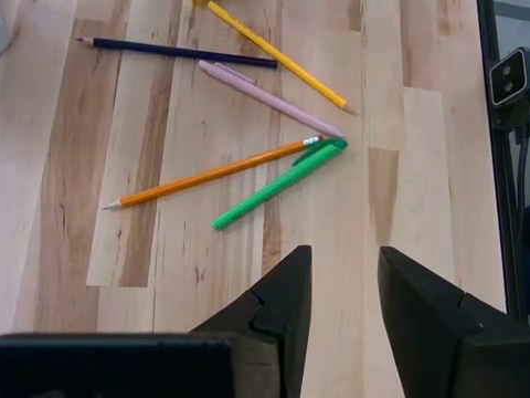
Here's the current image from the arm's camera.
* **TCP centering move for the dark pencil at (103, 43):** 201 mm to the left, then 80 mm up
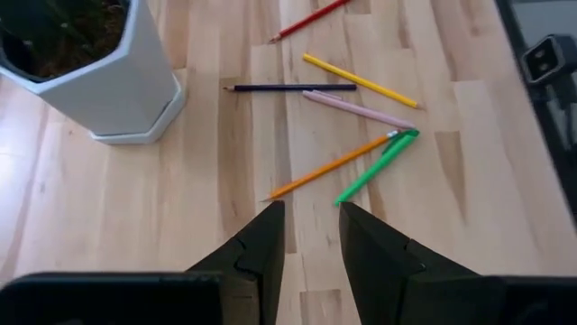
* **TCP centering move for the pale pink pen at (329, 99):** 39 mm to the right, then 6 mm up
